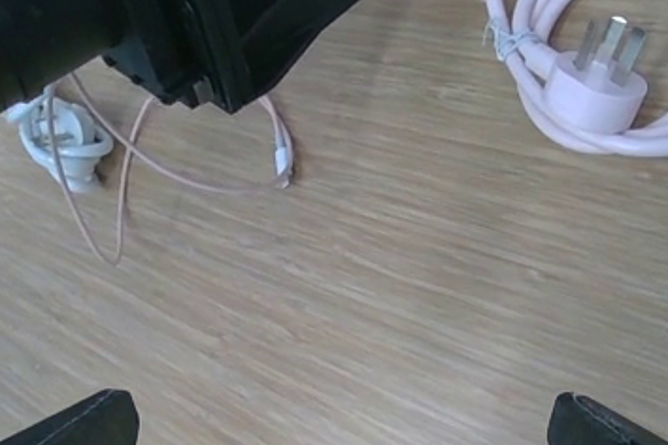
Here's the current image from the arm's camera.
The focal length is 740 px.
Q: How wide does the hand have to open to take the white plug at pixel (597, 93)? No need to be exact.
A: 0.04 m.
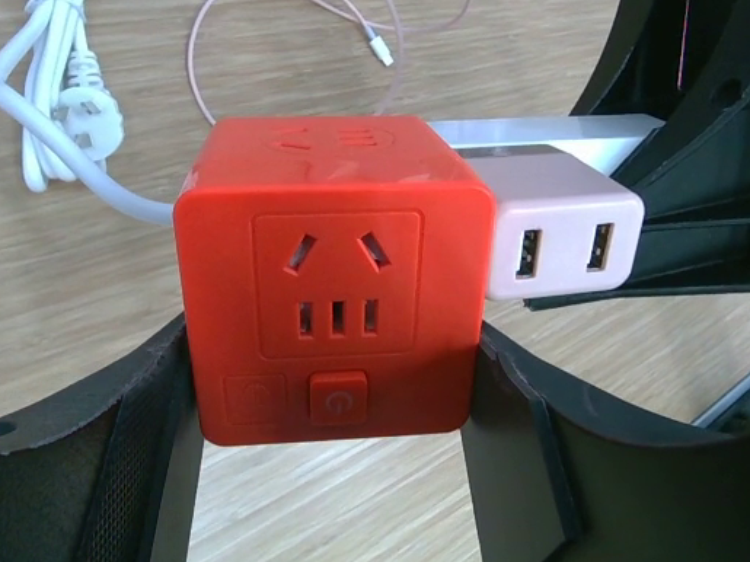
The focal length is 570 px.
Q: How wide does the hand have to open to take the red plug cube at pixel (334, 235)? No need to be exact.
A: 0.06 m.
